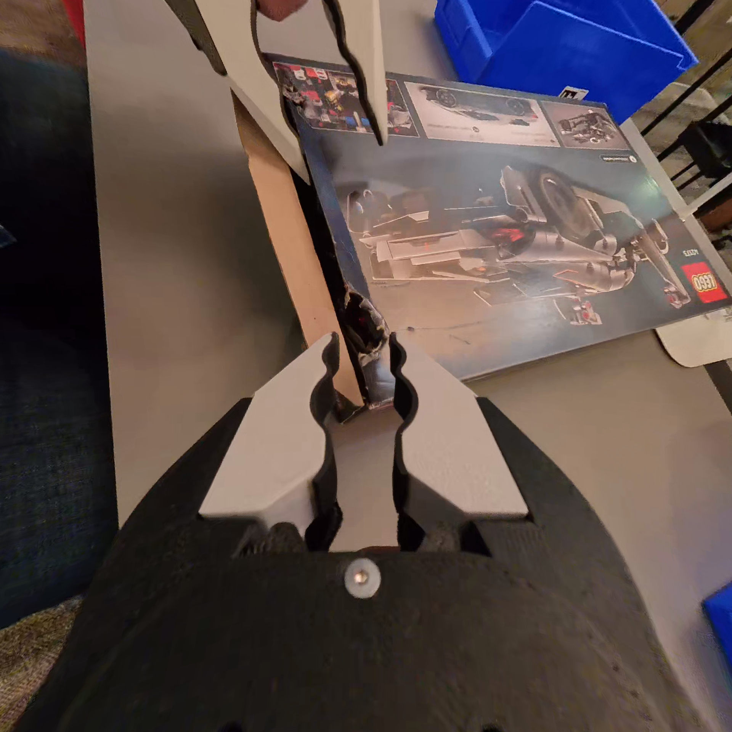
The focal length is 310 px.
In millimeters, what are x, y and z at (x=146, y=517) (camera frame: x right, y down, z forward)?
(-44, 30, 61)

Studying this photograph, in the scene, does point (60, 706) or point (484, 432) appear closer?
point (60, 706)

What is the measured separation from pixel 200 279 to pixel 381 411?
16.5cm

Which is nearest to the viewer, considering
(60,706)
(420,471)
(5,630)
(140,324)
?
(60,706)

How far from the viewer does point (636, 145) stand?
49.7 centimetres

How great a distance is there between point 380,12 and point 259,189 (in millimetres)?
451

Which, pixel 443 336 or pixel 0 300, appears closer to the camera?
pixel 443 336

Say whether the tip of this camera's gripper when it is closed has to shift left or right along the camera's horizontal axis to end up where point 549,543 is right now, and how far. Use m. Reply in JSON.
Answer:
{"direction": "right", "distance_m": 0.034}

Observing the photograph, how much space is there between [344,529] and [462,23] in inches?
22.21

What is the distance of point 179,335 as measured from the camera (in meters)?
0.208

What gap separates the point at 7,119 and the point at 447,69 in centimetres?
47.5

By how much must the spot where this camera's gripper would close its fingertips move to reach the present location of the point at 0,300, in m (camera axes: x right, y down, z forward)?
(-0.285, -0.036, 0.087)

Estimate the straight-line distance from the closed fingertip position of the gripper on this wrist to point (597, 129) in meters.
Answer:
0.383

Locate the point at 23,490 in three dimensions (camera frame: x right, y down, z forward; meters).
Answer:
(-0.208, 0.076, 0.187)

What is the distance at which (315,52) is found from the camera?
0.346 m

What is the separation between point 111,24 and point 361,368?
0.401 m

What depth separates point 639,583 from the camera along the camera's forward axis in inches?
9.63

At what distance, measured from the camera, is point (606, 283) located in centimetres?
24.5

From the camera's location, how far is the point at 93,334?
255 millimetres

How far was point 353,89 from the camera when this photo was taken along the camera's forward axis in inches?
9.19

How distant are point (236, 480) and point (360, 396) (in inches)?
3.55

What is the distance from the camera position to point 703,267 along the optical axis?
0.294 m

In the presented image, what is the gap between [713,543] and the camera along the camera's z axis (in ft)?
0.913

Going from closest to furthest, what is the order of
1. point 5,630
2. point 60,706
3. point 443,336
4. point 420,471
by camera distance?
point 60,706 → point 420,471 → point 443,336 → point 5,630

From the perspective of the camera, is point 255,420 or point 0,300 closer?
point 255,420

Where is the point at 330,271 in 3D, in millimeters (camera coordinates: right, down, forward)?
(-21, -56, 182)

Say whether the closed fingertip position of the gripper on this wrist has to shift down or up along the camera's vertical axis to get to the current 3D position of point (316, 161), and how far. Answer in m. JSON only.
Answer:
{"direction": "up", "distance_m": 0.116}
